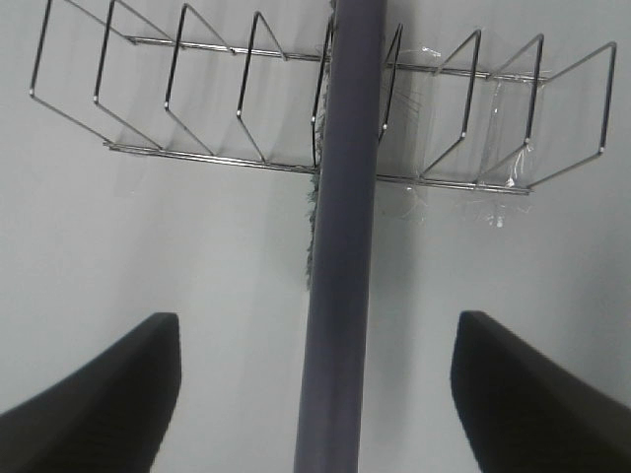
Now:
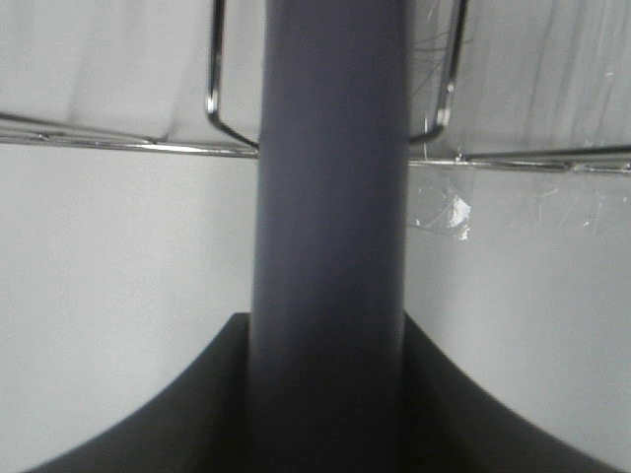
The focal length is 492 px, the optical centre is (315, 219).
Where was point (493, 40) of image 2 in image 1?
[437, 122]
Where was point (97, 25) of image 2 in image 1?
[241, 106]
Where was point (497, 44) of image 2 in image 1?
[439, 124]
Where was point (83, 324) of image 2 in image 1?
[211, 260]
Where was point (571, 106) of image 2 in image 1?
[479, 156]
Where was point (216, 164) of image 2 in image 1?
[292, 176]
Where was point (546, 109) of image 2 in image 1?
[466, 157]
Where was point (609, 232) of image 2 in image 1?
[504, 225]
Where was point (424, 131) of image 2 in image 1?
[401, 165]
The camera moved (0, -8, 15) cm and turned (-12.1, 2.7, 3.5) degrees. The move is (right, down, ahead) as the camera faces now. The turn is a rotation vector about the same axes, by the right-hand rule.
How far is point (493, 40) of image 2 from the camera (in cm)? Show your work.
Match in image 1: (437, 122)
Lens distortion: small
Corrected for the turn = (437, 122) rotated by (12.1, -2.7, -3.5) degrees = (410, 2)
Shift in x = 410 - 493 = -83 px
Pixels from centre = 410 - 315 = 95 px
Depth = (focal length * move right - pixels from centre * move ahead) / shift = (492 * 0 - 95 * 15) / (-83) = (0 - 1425) / (-83) = -1425 / (-83) = 17.2 cm
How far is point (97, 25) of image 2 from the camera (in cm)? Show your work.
Match in image 1: (241, 106)
Lens distortion: small
Corrected for the turn = (241, 106) rotated by (12.1, -2.7, -3.5) degrees = (200, -6)
Shift in x = 200 - 97 = 103 px
Pixels from centre = 200 - 315 = -115 px
Depth = (focal length * move right - pixels from centre * move ahead) / shift = (492 * 0 - (-115) * 15) / 103 = (0 - (-1725)) / 103 = 1725 / 103 = 16.7 cm
